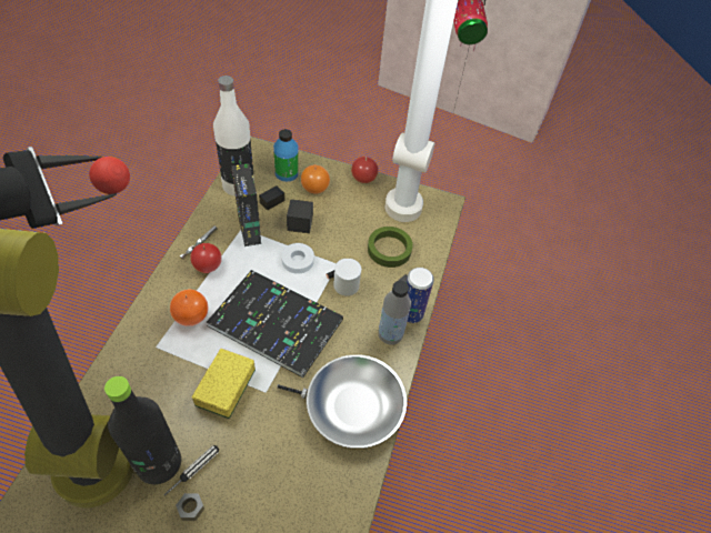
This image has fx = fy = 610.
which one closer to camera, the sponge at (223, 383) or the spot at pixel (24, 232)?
spot at pixel (24, 232)
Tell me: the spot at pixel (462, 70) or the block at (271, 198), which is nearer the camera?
block at (271, 198)
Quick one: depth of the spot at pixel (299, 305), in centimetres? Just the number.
128.2
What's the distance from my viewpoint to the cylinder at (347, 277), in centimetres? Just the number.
127.9
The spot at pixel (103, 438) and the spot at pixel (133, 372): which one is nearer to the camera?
spot at pixel (103, 438)
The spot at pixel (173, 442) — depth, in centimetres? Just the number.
103.1
